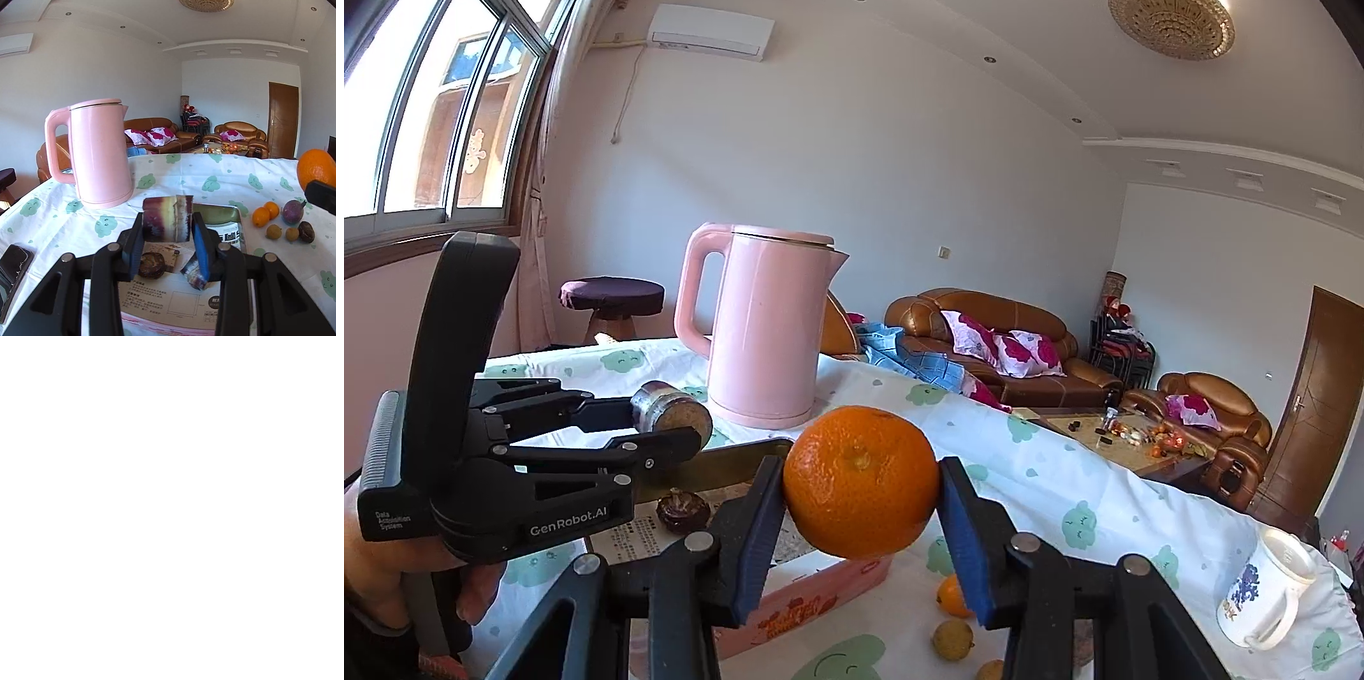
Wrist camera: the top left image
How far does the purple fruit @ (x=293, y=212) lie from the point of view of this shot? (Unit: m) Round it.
0.23 meters

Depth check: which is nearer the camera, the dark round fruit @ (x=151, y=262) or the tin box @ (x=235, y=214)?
the dark round fruit

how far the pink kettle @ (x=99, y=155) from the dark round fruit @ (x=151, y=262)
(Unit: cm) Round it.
23 centimeters

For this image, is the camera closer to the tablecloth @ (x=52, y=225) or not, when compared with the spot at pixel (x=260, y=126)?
yes

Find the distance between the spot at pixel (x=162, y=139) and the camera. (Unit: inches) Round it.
112 inches

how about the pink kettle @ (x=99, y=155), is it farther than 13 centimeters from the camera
yes

